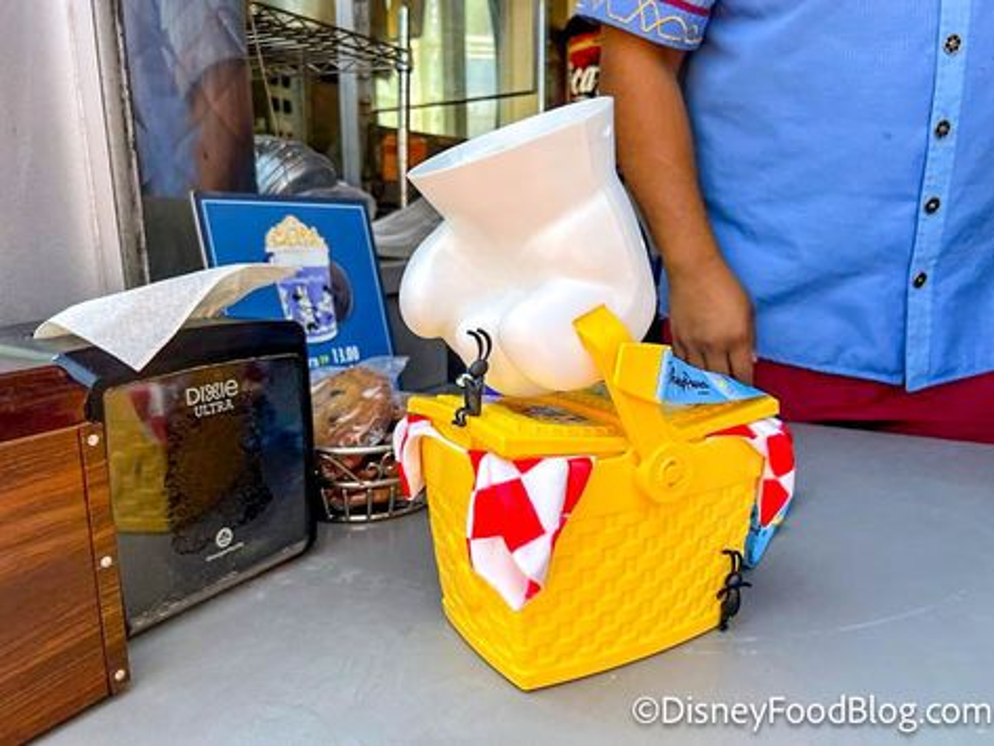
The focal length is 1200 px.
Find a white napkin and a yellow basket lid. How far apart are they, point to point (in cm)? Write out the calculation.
White napkin: at (158, 309), depth ≈ 72.9 cm
Yellow basket lid: at (593, 408), depth ≈ 73.8 cm
Gap across the image ≈ 27.2 cm
Depth gap = 73.8 − 72.9 = 0.9 cm
Straight-line distance = √(gap across the image² + depth gap²) = √(27.2² + 0.9²) = 27.2 cm
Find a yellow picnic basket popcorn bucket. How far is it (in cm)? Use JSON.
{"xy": [614, 526], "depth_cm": 69.6}
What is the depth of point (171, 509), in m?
0.765
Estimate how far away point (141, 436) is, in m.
0.741
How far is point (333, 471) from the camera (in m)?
0.904
